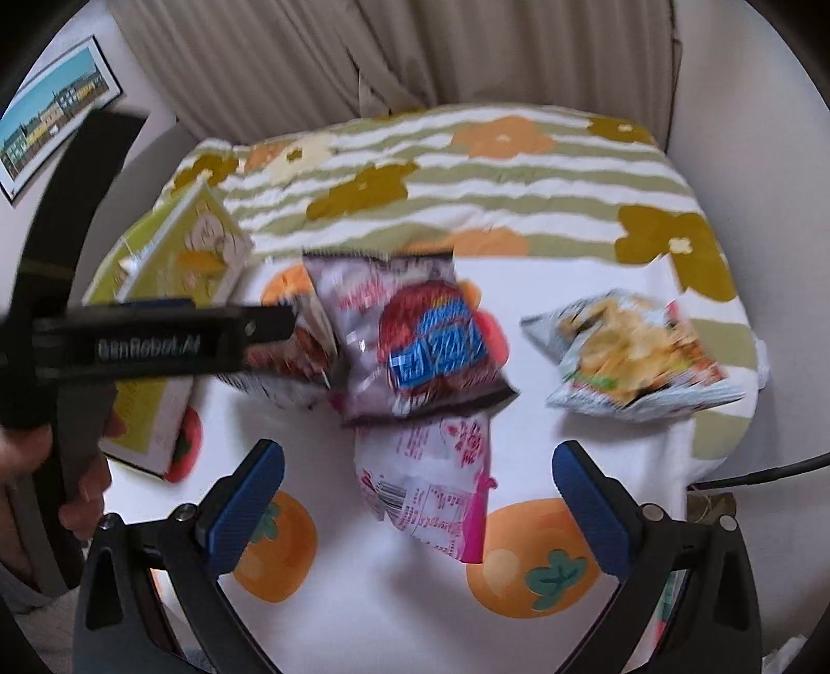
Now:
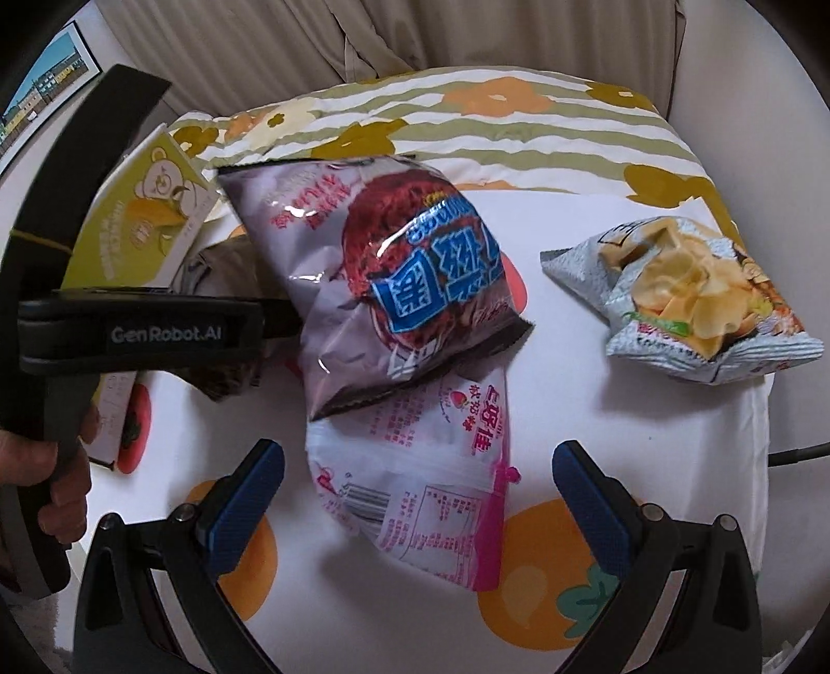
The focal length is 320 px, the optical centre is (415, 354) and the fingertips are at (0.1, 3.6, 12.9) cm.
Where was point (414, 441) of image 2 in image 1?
[422, 456]
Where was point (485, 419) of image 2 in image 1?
[470, 443]
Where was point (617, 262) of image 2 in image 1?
[571, 332]
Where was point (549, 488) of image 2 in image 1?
[520, 493]
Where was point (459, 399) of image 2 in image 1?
[453, 430]
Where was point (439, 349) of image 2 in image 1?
[428, 401]
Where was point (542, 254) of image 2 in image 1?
[521, 321]
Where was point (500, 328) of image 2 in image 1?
[486, 394]
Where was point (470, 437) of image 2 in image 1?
[459, 455]
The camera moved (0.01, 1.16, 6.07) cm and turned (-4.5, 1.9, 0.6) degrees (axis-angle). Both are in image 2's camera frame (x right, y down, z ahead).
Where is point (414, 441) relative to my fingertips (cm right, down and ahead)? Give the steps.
In image 1: (422, 456)
Lens distortion: too large to triangulate
Depth ≈ 10.5 cm
Right of the camera = (x - centre x) * depth / focal length = (414 - 415) * 10.5 / 320 = 0.0 cm
Down from the camera = (y - centre y) * depth / focal length = (441 - 354) * 10.5 / 320 = 2.9 cm
From the fingertips = (right, down, depth) - fingertips = (0.0, 2.9, 10.5) - (0.1, 3.6, 12.9) = (-0.1, -0.7, -2.4) cm
Is that point where the fingertips would close? maybe
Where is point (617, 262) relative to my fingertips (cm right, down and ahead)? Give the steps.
In image 1: (571, 332)
Lens distortion: too large to triangulate
Depth ≈ 11.1 cm
Right of the camera ≈ 8.5 cm
Down from the camera ≈ -3.9 cm
From the fingertips = (right, down, depth) - fingertips = (8.5, -3.9, 11.1) - (0.1, 3.6, 12.9) = (8.4, -7.5, -1.8) cm
Is that point where the fingertips would close? no
